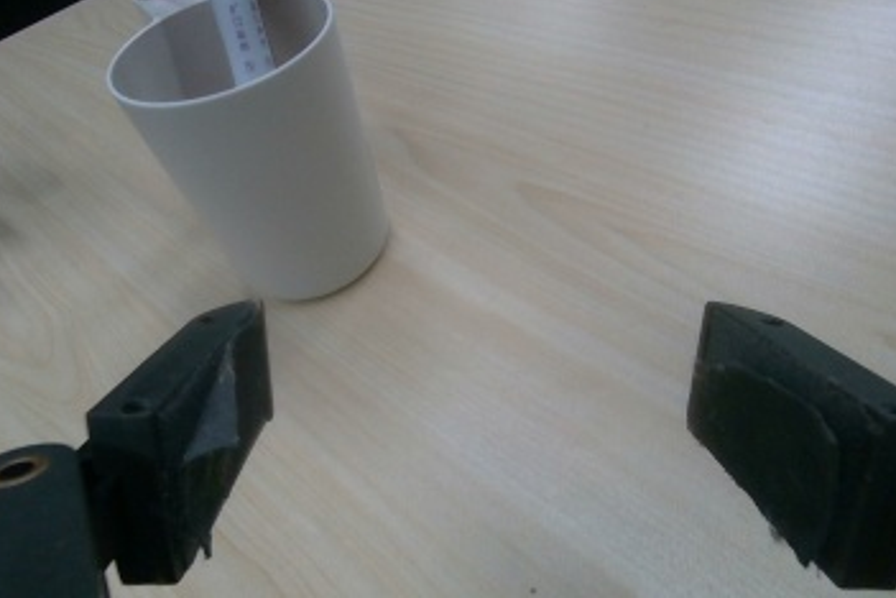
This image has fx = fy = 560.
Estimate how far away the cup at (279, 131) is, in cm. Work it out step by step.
Real span ≈ 6.8 cm
Endpoints: (187, 195), (351, 82)
Span in the image = √((351 − 187)² + (195 − 82)²) = 199 px
Depth = focal length × real span / span in the image = 560 × 6.8 / 199 = 19.1 cm
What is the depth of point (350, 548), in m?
0.167
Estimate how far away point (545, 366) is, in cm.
19.5
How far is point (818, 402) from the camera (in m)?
0.070
